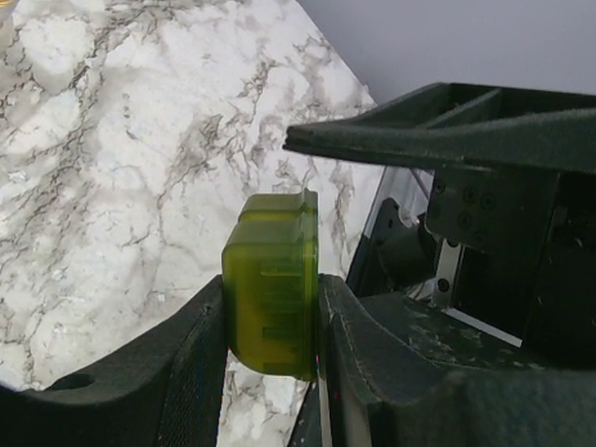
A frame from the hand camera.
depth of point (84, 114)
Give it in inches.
Depth: 14.6 in.
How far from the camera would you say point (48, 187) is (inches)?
Somewhere near 13.0 in.
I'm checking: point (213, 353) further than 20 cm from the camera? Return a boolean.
False
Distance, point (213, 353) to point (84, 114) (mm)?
334 mm
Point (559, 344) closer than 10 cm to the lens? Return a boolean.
False
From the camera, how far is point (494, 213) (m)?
I'd say 0.185 m.
